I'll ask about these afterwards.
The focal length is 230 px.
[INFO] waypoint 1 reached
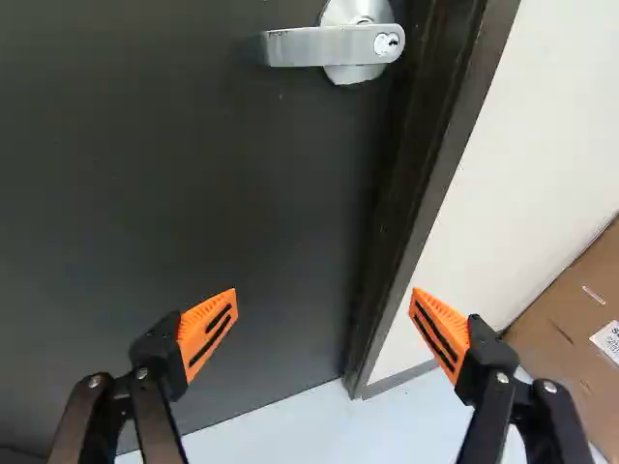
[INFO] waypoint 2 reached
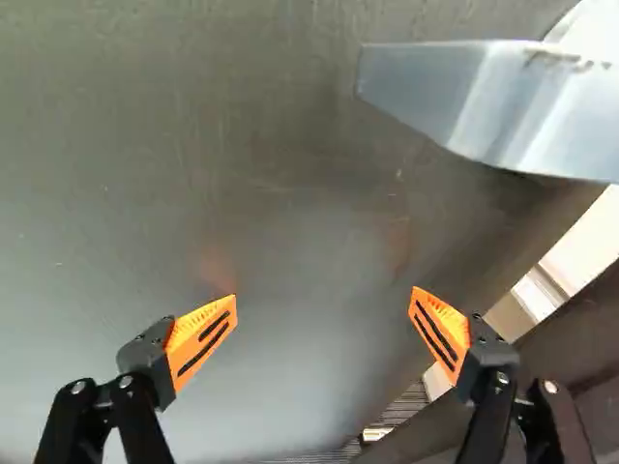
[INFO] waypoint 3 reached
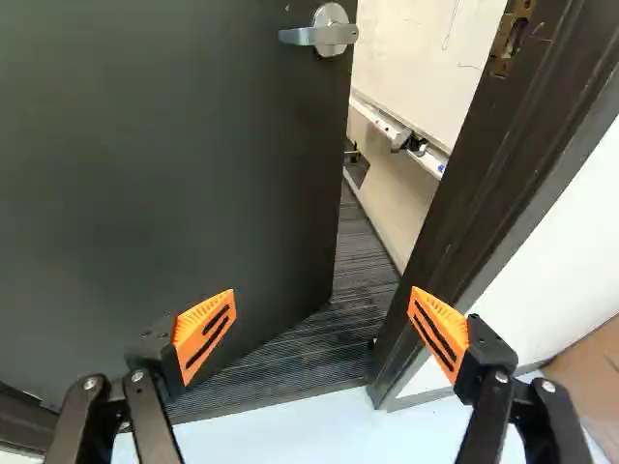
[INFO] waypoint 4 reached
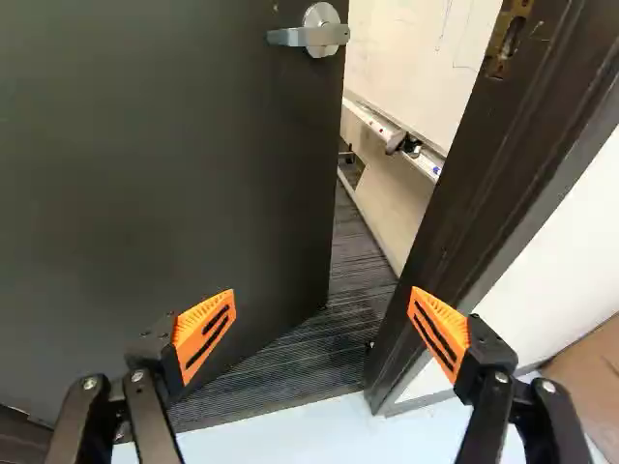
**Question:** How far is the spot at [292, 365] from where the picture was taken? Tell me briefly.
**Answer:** Approximately 0.925 m.

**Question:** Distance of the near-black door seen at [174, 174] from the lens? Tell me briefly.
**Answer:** 0.417 m, roughly.

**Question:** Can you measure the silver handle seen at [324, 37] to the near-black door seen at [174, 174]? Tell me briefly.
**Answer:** About 0.357 m, straight-line.

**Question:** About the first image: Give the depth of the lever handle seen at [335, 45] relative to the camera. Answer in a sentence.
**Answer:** That's 0.179 m.

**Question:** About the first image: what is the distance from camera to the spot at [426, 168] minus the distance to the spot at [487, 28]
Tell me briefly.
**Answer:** by 0.086 m

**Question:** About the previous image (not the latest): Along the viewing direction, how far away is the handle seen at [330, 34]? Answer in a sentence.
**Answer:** I'd estimate 0.399 m.

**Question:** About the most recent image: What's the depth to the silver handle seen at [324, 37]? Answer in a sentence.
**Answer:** It's about 0.394 m away.

